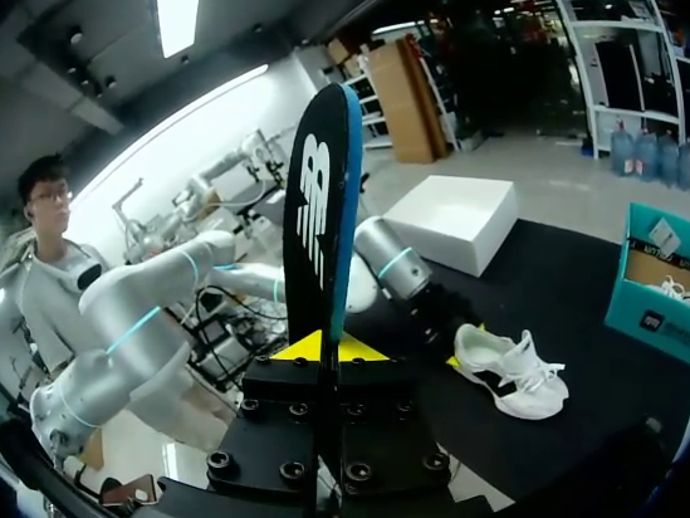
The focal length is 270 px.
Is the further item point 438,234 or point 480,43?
point 480,43

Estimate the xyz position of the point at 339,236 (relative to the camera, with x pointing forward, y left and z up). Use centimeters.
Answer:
(9.5, 0.2, 0.8)

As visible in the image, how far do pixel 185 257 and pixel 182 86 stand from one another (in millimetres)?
4663

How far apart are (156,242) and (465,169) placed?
315.6 cm

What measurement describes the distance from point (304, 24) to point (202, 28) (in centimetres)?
201.4

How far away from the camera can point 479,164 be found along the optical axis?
2.734 metres

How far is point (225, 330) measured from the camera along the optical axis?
177.3cm

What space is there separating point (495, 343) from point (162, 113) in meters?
5.084

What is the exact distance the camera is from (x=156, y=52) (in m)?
2.141

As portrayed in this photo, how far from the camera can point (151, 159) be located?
337.2cm

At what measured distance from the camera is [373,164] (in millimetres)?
4377

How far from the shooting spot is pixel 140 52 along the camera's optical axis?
6.071 feet

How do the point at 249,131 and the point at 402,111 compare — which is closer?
the point at 402,111

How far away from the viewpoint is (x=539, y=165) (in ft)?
7.008

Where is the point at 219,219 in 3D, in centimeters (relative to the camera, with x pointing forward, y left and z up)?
(367.9, 189.9, 57.7)

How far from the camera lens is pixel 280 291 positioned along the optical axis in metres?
0.642

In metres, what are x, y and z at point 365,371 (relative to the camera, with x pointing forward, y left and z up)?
(0.085, -0.007, -0.038)

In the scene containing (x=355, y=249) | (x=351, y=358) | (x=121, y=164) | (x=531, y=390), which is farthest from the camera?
(x=121, y=164)

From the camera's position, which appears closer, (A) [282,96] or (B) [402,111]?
(B) [402,111]

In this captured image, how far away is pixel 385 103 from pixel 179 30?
2921mm

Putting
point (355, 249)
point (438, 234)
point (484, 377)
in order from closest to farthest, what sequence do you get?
point (484, 377) → point (355, 249) → point (438, 234)

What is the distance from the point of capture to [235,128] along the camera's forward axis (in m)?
3.927

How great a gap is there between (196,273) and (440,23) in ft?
12.807
